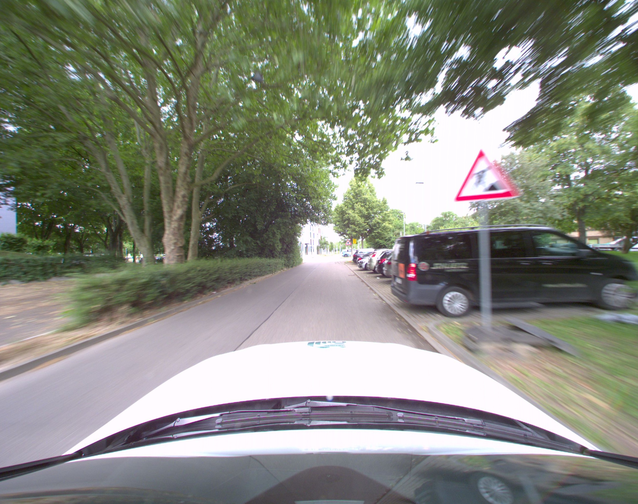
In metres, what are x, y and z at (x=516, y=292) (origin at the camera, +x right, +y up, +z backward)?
(4.07, -0.88, -5.05)

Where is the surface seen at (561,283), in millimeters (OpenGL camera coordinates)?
(4933, -666, -4955)

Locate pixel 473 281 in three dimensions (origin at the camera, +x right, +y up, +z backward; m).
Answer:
(3.22, -0.66, -5.11)

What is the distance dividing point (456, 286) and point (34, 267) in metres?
20.0

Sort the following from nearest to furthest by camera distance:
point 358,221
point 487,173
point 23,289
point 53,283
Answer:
point 487,173 → point 23,289 → point 53,283 → point 358,221

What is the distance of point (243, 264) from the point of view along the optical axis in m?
11.4

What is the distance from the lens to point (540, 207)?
15606 mm

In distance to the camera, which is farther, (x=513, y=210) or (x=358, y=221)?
(x=358, y=221)

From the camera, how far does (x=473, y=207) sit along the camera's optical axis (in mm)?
19205

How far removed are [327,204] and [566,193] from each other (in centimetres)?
1963

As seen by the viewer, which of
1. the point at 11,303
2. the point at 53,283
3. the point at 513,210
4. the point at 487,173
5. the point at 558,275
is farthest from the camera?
the point at 513,210

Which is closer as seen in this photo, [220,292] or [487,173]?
[487,173]

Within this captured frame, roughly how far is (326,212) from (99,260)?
49.5ft

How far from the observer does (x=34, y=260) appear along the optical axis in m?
12.9

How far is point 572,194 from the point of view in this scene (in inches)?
758

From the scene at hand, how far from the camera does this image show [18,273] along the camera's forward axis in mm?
12468

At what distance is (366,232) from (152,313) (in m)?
29.5

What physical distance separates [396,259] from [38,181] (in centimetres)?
1930

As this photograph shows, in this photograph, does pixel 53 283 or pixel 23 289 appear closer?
pixel 23 289

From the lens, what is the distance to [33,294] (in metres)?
9.11

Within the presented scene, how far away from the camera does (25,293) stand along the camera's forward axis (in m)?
9.58

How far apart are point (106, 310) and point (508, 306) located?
8242mm

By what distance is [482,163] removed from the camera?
3.26 metres
